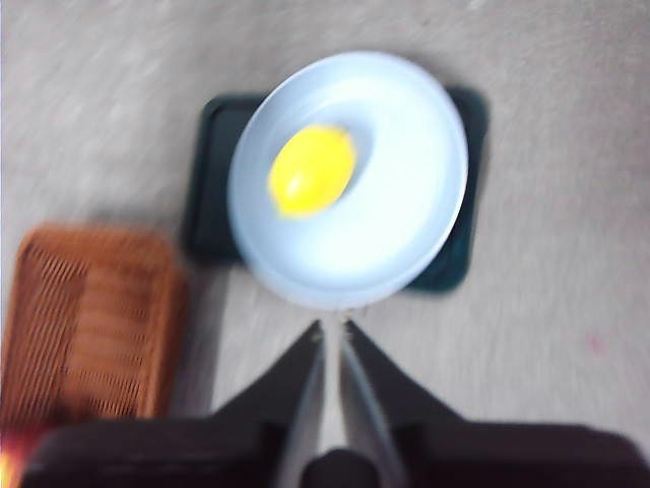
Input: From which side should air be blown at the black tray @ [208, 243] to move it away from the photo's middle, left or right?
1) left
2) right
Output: 2) right
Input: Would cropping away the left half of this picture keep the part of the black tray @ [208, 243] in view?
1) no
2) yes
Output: 1) no
